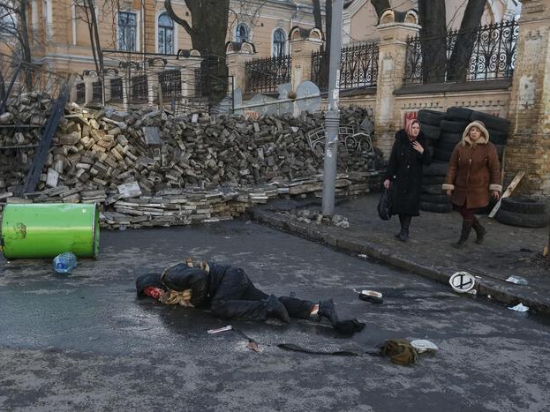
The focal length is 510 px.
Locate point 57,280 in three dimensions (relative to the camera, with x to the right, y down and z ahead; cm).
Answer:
(-250, 87, 582)

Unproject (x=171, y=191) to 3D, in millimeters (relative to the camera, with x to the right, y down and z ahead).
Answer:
(-2062, -300, 10086)

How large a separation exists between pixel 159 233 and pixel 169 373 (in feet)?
16.9

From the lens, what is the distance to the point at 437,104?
38.1ft

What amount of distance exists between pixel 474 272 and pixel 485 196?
133 centimetres

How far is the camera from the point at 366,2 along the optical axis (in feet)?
94.0

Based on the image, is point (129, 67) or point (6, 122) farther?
point (129, 67)

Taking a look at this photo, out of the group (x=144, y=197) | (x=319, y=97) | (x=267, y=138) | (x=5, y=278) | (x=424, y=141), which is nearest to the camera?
(x=5, y=278)

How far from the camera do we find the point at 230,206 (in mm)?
10188

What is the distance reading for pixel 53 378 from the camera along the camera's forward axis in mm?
3567

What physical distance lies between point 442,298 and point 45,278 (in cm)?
457

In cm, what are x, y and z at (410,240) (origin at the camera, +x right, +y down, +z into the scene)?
(210, 53, 781)

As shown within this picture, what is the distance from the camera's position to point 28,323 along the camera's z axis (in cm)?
458

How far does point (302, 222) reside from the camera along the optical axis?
8953 millimetres

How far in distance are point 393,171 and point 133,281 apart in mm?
4161

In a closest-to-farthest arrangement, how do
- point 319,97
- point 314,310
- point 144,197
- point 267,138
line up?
point 314,310 < point 144,197 < point 267,138 < point 319,97

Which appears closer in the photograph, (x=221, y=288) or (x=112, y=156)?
(x=221, y=288)

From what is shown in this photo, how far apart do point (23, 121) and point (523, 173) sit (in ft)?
31.8

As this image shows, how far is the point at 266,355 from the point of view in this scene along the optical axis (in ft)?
13.2

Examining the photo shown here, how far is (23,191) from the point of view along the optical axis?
29.6ft

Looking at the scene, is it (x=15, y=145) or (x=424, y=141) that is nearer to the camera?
(x=424, y=141)

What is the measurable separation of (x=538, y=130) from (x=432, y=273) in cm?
492

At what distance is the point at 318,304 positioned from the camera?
15.8 feet
